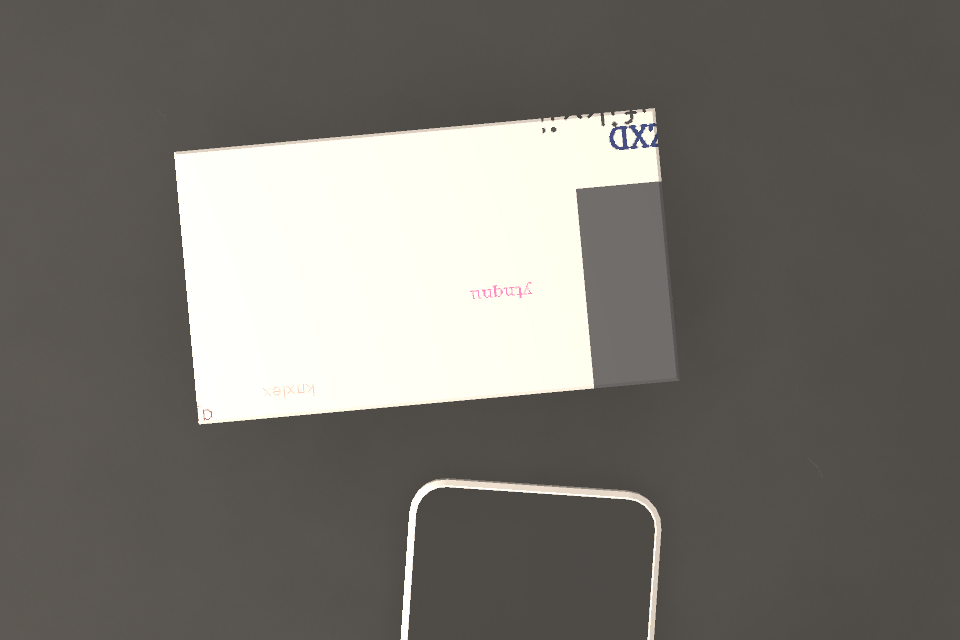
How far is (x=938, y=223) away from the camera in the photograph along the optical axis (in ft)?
1.720

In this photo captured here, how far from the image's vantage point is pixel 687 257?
524 millimetres

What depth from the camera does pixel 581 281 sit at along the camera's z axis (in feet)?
1.461

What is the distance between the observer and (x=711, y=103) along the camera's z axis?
1.720 ft

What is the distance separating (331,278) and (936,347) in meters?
0.188

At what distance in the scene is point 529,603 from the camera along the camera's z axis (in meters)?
0.516

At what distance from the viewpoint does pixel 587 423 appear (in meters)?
0.524

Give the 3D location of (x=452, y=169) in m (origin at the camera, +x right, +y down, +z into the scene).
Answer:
(-0.007, -0.037, 0.445)

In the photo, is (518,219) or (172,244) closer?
(518,219)

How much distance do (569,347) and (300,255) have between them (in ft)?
0.231

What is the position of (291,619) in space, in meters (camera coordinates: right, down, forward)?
(-0.055, 0.087, 0.524)

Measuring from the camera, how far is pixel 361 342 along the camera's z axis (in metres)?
0.445

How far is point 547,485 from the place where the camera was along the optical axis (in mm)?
521

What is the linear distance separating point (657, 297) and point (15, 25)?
212 mm

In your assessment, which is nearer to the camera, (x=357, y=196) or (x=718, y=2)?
(x=357, y=196)

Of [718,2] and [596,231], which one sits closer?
[596,231]

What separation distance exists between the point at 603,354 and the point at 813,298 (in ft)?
0.343
